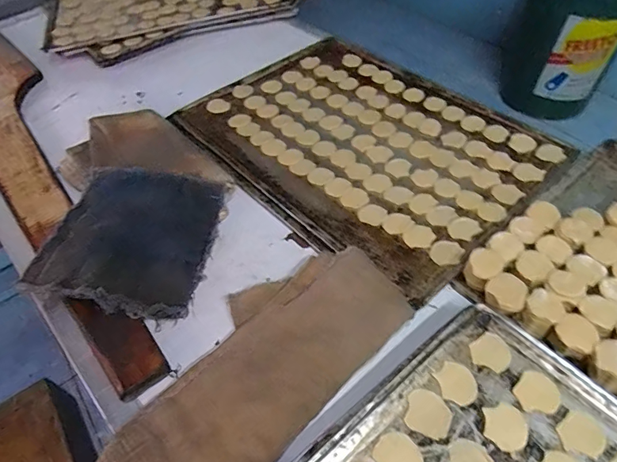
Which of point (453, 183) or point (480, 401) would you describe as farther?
point (453, 183)

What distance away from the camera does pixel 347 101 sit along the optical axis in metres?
0.645

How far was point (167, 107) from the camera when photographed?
0.706 meters

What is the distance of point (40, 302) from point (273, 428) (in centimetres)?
26.2

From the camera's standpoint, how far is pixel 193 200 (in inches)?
19.78

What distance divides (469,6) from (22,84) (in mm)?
1960

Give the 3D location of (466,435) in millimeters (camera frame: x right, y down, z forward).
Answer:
(116, 151, 315)

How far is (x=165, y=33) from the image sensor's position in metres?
0.762

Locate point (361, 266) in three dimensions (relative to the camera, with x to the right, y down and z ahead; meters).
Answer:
(0.051, 0.034, 0.410)

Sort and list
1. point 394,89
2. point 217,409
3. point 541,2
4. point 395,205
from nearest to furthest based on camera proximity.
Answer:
point 217,409 < point 395,205 < point 394,89 < point 541,2

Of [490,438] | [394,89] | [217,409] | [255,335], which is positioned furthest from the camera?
[394,89]

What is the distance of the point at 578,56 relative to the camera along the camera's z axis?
5.376ft

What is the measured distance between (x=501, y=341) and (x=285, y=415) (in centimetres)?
18.9

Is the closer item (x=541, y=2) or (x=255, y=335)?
(x=255, y=335)

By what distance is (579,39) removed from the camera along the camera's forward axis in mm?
1593

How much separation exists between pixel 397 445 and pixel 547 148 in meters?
0.424

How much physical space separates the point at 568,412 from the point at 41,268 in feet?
1.595

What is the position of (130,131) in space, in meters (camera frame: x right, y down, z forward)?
(-0.244, -0.137, 0.588)

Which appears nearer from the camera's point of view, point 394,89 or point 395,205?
point 395,205

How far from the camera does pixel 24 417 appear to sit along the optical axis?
0.959 m

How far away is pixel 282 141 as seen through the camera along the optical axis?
58.6cm

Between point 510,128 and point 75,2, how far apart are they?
82.3 cm

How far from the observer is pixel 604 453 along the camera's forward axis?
0.987 feet
